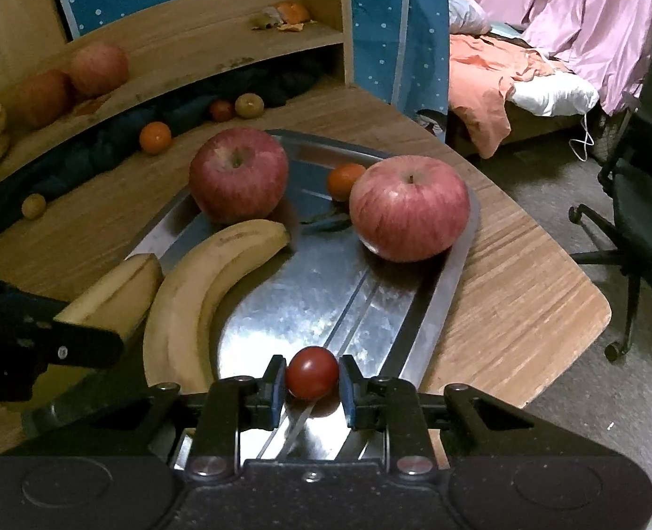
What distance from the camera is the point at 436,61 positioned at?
45.2 centimetres

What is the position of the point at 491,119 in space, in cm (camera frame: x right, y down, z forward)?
(54.5, -48.0, 99.5)

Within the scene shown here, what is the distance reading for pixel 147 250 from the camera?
0.745ft

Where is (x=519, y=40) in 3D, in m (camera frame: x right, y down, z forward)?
(1.120, -1.302, 1.489)

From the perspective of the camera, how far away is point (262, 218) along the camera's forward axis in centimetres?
23.0

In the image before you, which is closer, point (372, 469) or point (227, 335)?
point (372, 469)

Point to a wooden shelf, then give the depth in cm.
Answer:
(196, 50), 33.2 cm

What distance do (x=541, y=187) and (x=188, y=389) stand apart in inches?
64.03

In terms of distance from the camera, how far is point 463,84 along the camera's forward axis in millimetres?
1011

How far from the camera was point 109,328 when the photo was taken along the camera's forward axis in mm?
152

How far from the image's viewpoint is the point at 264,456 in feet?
0.499

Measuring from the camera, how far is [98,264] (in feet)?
0.769

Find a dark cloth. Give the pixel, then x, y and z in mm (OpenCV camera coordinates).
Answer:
(88, 162), at (-246, -110, 295)

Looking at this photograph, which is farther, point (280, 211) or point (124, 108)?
point (124, 108)

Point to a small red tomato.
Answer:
(310,371)

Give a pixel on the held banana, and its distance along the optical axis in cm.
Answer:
[120,289], 16.4 cm

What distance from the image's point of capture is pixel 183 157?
31.0 cm

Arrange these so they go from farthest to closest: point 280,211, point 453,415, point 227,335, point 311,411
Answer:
point 280,211 > point 227,335 > point 311,411 > point 453,415

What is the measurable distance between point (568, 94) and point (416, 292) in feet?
5.372

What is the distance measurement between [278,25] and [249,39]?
0.171 feet

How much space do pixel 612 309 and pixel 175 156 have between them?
1389mm

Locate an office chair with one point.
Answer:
(638, 209)
